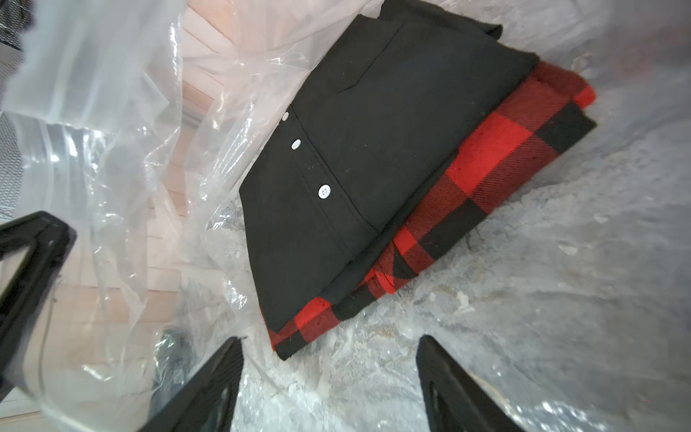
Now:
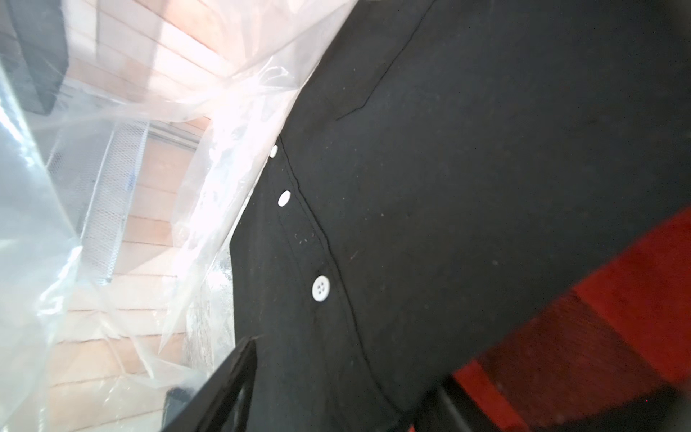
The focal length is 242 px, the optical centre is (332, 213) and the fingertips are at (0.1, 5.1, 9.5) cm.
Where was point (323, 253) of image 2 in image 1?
[325, 172]
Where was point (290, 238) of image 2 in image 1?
[301, 167]
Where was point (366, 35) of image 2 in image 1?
[359, 40]
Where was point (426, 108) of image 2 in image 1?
[396, 89]
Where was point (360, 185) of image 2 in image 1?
[351, 131]
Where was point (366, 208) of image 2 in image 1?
[355, 144]
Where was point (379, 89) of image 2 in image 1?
[366, 75]
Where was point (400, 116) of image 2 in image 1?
[376, 89]
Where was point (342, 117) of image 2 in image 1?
[340, 91]
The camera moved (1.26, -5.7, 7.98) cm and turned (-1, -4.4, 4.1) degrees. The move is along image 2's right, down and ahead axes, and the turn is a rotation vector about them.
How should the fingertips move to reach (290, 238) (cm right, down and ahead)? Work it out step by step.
In image 1: (301, 167)
Lens distortion: small, but non-square pixels can throw off triangulation
Depth by eye: about 15.6 cm
Right of the camera = (x - centre x) * depth / focal length = (290 - 332) * 15.6 / 242 = -2.7 cm
Down from the camera = (y - centre y) * depth / focal length = (238 - 213) * 15.6 / 242 = 1.6 cm
From the fingertips = (right, down, depth) - fingertips = (-2.7, 1.6, 15.6) - (0.1, 5.1, 9.5) = (-2.8, -3.5, 6.1) cm
Between the fingers? no
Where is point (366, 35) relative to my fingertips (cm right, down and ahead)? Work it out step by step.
In image 1: (359, 40)
Lens distortion: small
With the camera's turn undone = (359, 40) rotated by (1, 4.4, -4.1) degrees = (366, 30)
Shift in y = 30 - 35 = -5 px, too small to triangulate
Depth by eye: about 15.9 cm
Right of the camera: about 2.2 cm
Down from the camera: about -11.0 cm
From the fingertips = (right, down, depth) - fingertips = (2.2, -11.0, 15.9) - (0.1, 5.1, 9.5) = (2.1, -16.1, 6.4) cm
Between the fingers? no
